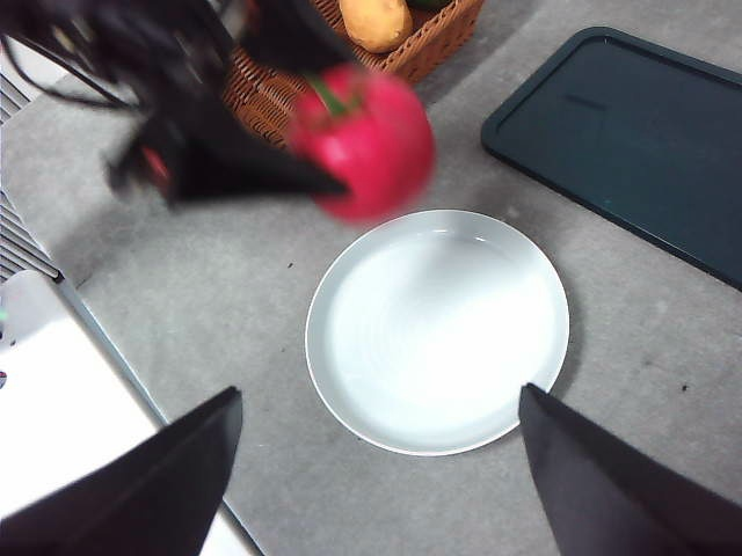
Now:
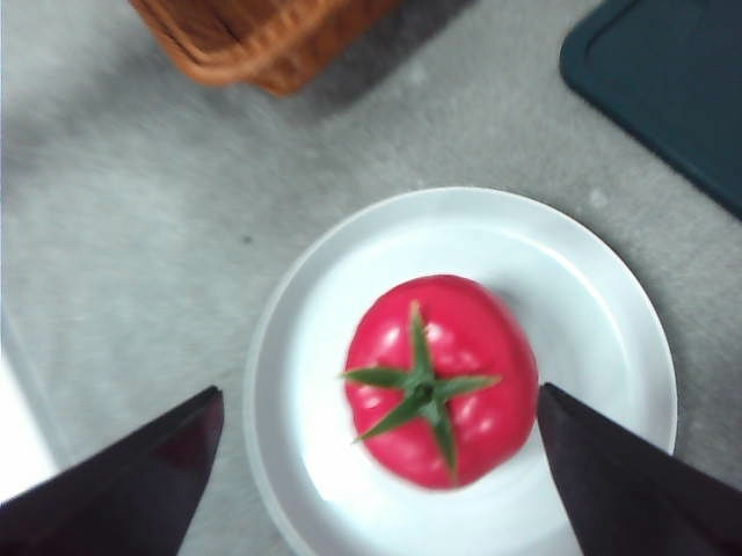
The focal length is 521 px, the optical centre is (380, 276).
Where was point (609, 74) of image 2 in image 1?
[510, 143]
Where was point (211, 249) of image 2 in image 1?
[266, 274]
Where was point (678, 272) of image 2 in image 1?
[564, 245]
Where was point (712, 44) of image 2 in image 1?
[568, 121]
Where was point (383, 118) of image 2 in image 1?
hidden
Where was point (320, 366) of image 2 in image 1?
[349, 331]
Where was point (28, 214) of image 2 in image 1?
[125, 270]
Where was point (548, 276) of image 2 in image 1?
[489, 257]
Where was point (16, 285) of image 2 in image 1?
[119, 317]
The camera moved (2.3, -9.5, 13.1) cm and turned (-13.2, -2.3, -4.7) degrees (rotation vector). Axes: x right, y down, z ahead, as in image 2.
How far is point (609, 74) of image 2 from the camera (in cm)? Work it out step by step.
Match in image 1: (510, 143)
Lens distortion: small
With the camera's turn undone = (510, 143) rotated by (13.2, 2.3, 4.7) degrees = (562, 16)
Shift in y = 16 - 74 = -58 px
Pixels from centre = 16 - 276 = -260 px
Depth = (focal length * move down - pixels from centre * move ahead) / shift = (521 * (-9.5) - (-260) * 13.1) / (-58) = (-4949.5 - (-3406)) / (-58) = -1543.5 / (-58) = 26.6 cm
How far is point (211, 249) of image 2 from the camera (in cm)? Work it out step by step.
Match in image 1: (266, 274)
Lens distortion: small
With the camera's turn undone = (266, 274) rotated by (13.2, 2.3, 4.7) degrees = (290, 143)
Shift in y = 143 - 249 = -106 px
Pixels from centre = 143 - 276 = -133 px
Depth = (focal length * move down - pixels from centre * move ahead) / shift = (521 * (-9.5) - (-133) * 13.1) / (-106) = (-4949.5 - (-1742.3)) / (-106) = -3207.2 / (-106) = 30.3 cm
